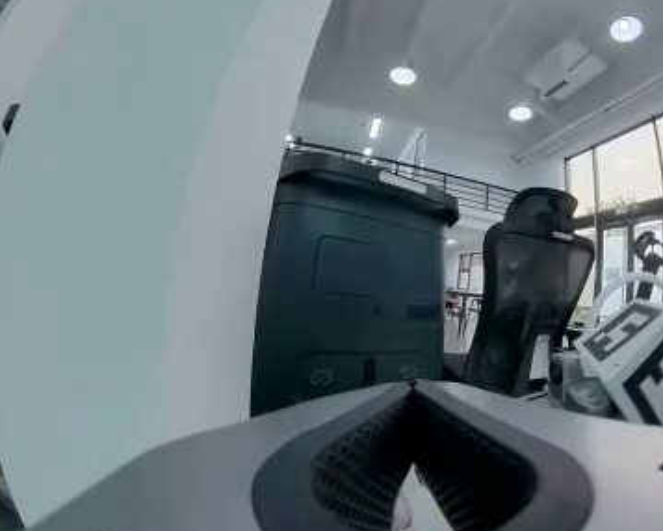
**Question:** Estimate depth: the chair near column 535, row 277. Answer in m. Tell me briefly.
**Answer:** I'd estimate 0.74 m.

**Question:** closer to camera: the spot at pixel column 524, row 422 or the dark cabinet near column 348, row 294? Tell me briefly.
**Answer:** The spot at pixel column 524, row 422.

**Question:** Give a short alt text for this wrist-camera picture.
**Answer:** Gripper's view of a bright indoor workspace with a large dark unit and an office chair.

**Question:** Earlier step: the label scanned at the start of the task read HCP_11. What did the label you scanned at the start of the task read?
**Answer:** The label read HCP_11.

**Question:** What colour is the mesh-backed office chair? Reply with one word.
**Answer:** Black

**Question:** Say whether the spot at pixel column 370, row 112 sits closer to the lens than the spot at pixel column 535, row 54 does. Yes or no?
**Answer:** No.

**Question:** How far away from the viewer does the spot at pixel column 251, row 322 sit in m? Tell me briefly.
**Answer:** I'd say 0.39 m.

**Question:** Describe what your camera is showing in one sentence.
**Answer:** Beyond the dark textured gripper fingers at the bottom, a large dark boxy unit stands beside a high-backed mesh office chair in a bright, high-ceilinged room with a railed upper level and tall windows, with a pale curved surface filling the left side.

